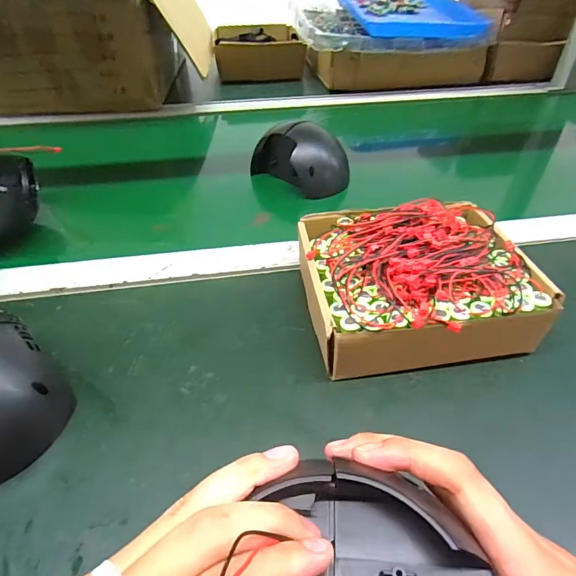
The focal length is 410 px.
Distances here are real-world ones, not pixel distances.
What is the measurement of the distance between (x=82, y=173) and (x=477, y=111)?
2.687 feet

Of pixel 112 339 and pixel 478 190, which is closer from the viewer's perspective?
pixel 112 339

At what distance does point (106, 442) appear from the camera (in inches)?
10.48

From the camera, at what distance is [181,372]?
306 millimetres

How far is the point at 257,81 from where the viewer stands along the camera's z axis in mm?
858

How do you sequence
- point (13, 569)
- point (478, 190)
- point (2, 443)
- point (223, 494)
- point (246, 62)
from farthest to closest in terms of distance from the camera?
1. point (478, 190)
2. point (246, 62)
3. point (2, 443)
4. point (13, 569)
5. point (223, 494)

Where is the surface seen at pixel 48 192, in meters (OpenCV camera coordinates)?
(-0.458, -0.183, 0.779)

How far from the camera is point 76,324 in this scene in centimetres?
34.3

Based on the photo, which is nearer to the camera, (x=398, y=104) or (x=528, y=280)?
(x=528, y=280)

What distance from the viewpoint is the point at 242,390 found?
293mm

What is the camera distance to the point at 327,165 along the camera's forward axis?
0.496 meters

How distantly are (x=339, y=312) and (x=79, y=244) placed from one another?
0.767 meters

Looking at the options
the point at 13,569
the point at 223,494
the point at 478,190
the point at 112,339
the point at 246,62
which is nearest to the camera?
the point at 223,494

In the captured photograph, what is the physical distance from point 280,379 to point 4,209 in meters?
0.316

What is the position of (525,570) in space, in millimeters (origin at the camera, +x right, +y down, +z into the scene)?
(85, 101, 145)

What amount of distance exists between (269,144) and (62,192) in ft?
1.680

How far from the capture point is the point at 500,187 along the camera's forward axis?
36.75 inches

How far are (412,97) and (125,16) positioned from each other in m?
0.545

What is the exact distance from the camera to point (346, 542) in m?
0.158

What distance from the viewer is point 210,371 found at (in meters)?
0.305

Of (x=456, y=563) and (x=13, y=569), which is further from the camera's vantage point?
(x=13, y=569)

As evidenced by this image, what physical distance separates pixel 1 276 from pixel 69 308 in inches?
3.66

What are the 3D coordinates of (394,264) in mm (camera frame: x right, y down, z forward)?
(76, -17, 291)
